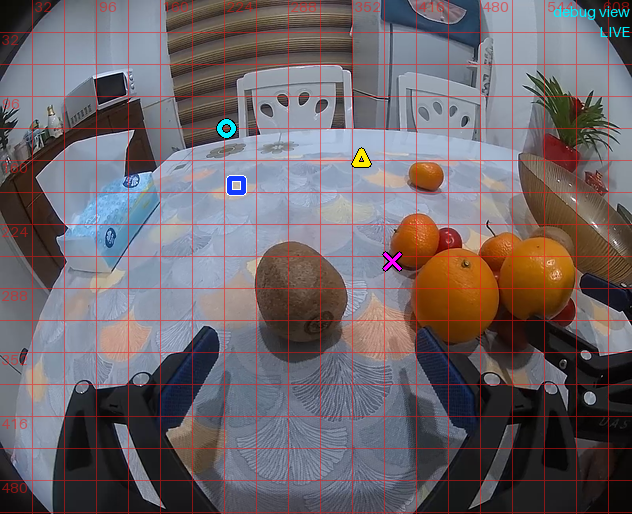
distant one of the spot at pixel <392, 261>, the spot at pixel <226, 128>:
the spot at pixel <226, 128>
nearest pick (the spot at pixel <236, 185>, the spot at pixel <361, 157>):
the spot at pixel <236, 185>
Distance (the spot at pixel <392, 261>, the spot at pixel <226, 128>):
1.793 metres
